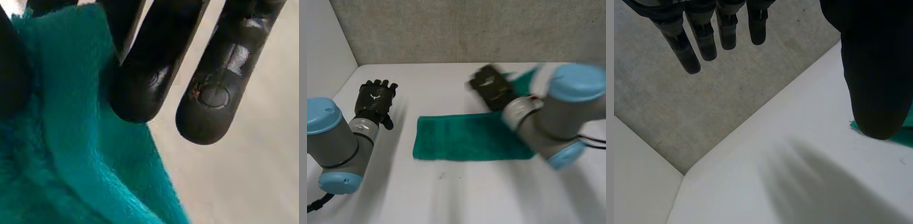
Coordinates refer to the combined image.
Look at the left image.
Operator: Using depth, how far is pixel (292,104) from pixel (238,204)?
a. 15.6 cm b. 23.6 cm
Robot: a
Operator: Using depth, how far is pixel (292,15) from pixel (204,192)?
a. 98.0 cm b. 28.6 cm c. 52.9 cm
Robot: b
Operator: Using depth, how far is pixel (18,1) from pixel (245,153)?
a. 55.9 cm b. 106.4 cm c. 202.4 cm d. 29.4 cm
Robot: a
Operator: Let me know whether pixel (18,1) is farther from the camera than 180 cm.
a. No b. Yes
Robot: a
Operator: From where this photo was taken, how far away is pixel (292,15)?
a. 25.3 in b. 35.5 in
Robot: a
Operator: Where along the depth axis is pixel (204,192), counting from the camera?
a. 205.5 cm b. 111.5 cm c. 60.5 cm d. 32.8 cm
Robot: c
